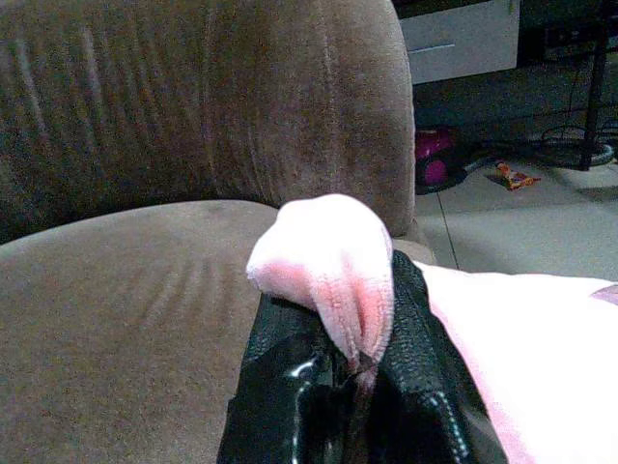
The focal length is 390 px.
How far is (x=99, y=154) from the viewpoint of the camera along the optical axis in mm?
611

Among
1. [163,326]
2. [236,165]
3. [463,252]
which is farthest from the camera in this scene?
[463,252]

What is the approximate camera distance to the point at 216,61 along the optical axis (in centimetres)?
52.6

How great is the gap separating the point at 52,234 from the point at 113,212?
9.6 cm

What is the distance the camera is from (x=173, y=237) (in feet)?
1.497

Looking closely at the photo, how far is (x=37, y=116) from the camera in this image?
23.61 inches

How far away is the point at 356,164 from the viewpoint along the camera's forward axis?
35.6cm

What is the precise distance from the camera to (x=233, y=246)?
0.411m

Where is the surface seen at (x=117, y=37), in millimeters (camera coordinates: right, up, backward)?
(-286, 287, -590)

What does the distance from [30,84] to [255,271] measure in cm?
70.5

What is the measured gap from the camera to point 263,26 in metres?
0.419

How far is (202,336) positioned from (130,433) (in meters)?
0.074

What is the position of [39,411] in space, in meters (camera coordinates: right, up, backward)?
(-0.166, -0.113, -0.244)

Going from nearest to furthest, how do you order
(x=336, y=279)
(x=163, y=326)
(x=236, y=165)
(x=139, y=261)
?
(x=336, y=279), (x=163, y=326), (x=139, y=261), (x=236, y=165)

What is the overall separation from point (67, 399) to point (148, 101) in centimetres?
45.8

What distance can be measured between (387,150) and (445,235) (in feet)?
2.617

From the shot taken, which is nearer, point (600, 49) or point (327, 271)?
point (327, 271)

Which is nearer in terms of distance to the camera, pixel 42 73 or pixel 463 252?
pixel 42 73

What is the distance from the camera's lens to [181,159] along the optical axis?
60.1 cm

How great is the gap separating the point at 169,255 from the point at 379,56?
0.903 ft

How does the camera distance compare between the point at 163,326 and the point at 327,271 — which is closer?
the point at 327,271

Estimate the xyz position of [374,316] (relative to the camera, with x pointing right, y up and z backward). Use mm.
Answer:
(10, -14, -61)

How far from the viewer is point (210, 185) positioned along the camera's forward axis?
604 millimetres
